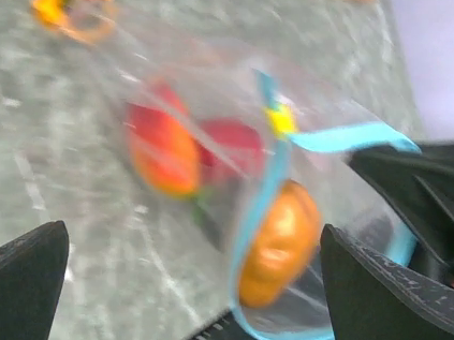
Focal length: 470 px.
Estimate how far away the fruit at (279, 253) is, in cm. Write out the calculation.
True size ~ 8.1 cm
Edges: (253, 307), (309, 196)
Size in pixels = sqrt((309 - 253)**2 + (307 - 196)**2) = 124 px
Depth = focal length * true size / size in pixels = 470 * 8.1 / 124 = 30.7 cm
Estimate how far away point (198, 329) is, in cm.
45.7
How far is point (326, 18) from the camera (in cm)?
60.8
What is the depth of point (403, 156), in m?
0.240
